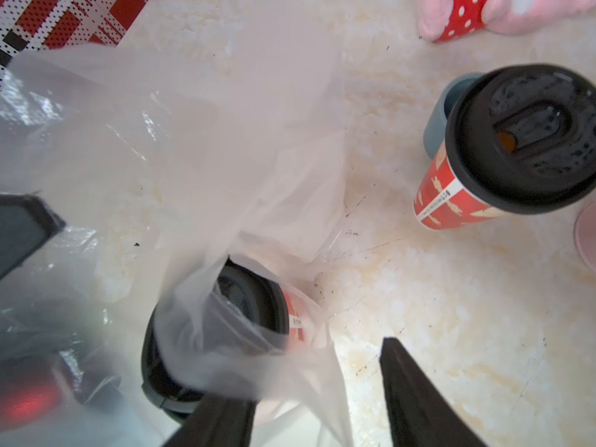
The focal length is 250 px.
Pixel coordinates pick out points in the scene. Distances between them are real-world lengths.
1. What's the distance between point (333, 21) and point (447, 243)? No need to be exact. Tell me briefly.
Looks like 35 cm.
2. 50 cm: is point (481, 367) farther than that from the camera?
No.
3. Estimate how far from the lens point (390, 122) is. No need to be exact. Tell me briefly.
34 cm or so.
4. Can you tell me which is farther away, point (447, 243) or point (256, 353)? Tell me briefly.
Point (447, 243).
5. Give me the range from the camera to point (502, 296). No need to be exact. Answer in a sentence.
It's about 27 cm away.
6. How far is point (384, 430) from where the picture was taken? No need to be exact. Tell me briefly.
Around 28 cm.
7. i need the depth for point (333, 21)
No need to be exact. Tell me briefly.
Maybe 38 cm.
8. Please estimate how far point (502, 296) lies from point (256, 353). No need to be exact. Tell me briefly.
31 cm or so.
